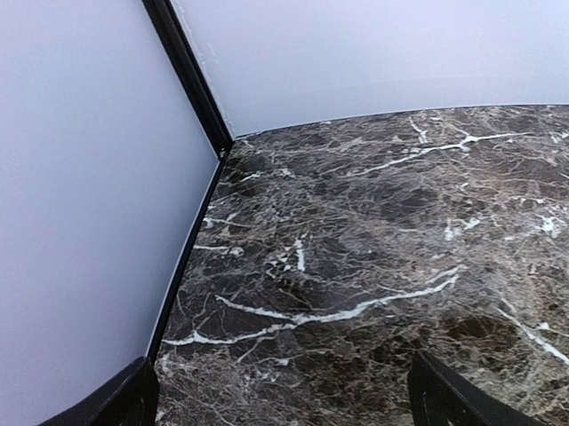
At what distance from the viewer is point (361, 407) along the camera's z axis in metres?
0.185

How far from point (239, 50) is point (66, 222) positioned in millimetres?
350

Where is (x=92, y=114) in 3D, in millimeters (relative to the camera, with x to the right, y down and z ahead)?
(-194, -104, 268)

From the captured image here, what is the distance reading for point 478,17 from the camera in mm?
310

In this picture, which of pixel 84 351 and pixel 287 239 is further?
pixel 287 239

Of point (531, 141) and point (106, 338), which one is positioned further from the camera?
point (531, 141)

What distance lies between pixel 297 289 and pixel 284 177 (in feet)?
0.545

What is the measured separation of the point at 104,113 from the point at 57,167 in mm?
93

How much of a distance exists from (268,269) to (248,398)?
128mm

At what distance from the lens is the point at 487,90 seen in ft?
1.266

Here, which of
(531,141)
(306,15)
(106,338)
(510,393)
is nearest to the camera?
(510,393)

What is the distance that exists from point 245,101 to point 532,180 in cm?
43.8

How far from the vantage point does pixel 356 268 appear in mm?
269

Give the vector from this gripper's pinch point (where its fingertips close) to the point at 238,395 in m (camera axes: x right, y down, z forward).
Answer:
(-0.034, 0.093, 0.124)

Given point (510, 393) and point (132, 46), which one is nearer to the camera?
point (510, 393)

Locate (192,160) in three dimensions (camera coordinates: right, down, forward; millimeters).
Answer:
(-131, -84, 455)

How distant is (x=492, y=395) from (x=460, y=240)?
145mm

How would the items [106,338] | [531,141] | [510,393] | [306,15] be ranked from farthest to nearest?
[306,15]
[531,141]
[106,338]
[510,393]

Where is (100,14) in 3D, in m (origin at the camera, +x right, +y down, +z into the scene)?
(-0.213, -0.240, 0.269)

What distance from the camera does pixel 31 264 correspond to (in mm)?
188

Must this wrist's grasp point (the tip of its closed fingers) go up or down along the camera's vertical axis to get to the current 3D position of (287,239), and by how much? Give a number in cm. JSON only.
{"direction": "up", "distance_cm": 2.8}

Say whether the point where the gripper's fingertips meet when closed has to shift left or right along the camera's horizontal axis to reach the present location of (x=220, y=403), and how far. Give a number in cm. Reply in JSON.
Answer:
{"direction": "left", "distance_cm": 4.9}

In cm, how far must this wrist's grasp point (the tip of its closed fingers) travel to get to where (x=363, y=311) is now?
16.3

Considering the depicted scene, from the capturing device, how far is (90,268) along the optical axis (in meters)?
0.247

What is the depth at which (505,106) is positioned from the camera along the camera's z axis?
36.7 centimetres

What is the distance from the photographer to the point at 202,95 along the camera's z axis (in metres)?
0.464

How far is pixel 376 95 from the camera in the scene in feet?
1.443
